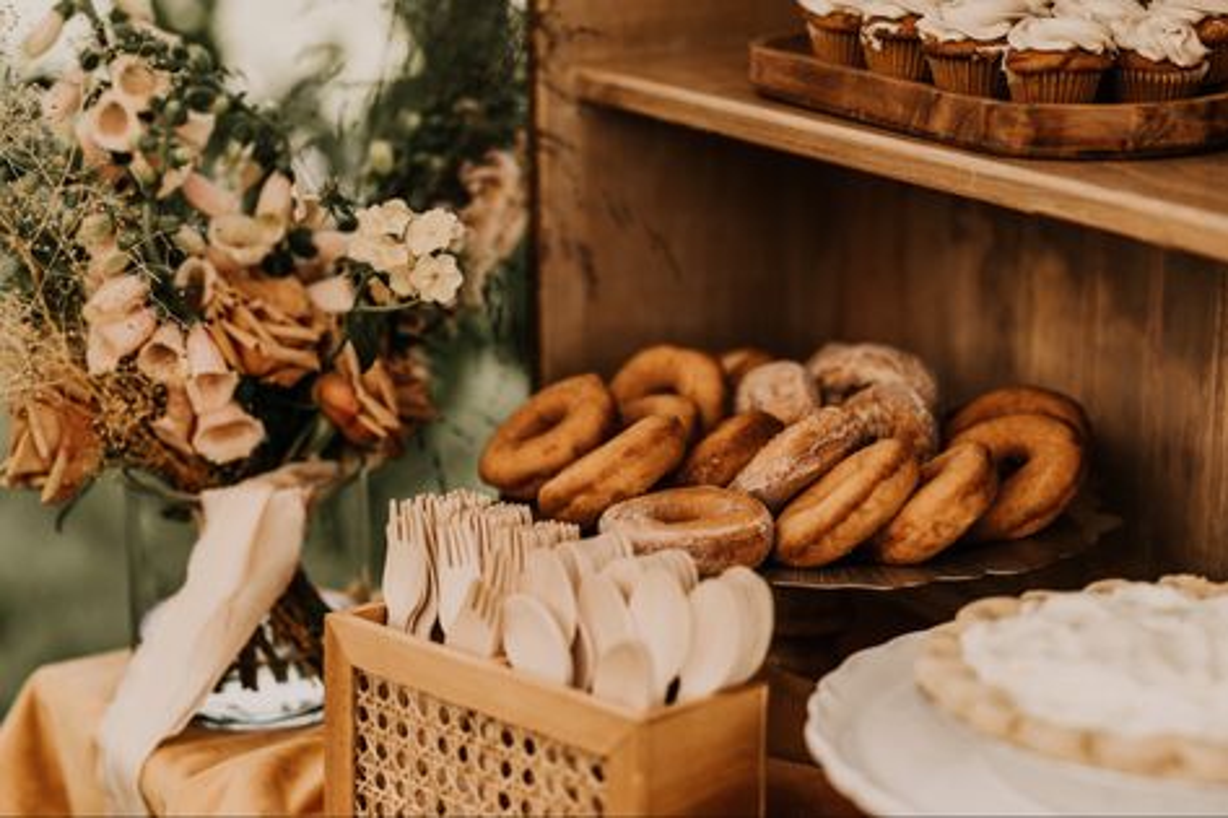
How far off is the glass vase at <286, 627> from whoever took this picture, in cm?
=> 218.5 centimeters
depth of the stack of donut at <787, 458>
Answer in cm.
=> 204.9 centimeters
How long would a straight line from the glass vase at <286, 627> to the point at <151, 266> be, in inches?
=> 11.1 inches
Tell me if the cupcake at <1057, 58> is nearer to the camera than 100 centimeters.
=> no
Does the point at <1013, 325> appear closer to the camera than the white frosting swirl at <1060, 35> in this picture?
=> no
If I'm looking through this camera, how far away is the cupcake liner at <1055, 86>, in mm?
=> 1943 millimeters
